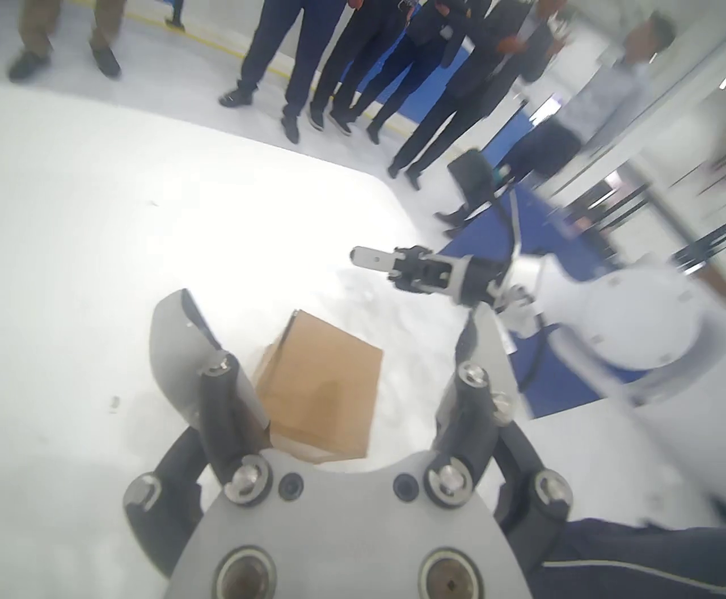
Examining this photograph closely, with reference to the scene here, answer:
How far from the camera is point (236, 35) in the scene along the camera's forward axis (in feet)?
6.606

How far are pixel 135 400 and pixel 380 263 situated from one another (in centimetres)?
23.1

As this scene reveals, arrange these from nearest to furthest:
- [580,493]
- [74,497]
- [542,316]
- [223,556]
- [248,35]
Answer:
[223,556] → [74,497] → [542,316] → [580,493] → [248,35]

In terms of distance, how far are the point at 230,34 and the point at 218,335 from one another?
2875 millimetres

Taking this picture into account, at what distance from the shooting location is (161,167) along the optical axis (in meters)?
0.315

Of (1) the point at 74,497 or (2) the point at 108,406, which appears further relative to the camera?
(2) the point at 108,406

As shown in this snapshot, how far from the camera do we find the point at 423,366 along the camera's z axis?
36.7 cm

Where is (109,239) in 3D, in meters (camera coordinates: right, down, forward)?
(-0.224, -0.055, 0.240)

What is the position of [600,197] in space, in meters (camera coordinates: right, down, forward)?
(3.733, -1.525, 3.863)

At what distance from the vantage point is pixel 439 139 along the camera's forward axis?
2135 mm

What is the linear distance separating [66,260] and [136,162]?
0.511ft

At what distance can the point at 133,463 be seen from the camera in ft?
0.555

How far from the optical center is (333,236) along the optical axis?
419mm

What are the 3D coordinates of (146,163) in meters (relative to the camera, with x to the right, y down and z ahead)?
(-0.243, -0.160, 0.308)

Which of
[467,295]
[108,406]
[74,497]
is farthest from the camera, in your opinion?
[467,295]

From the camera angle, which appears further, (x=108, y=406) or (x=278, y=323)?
(x=278, y=323)

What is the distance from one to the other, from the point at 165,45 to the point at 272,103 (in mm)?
759

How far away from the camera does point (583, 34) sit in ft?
11.153

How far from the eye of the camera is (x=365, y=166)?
2.122 meters

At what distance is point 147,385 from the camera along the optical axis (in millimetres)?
197

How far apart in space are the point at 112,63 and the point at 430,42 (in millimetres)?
1926

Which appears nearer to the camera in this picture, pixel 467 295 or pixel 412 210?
pixel 467 295

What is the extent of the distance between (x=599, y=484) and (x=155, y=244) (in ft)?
8.077
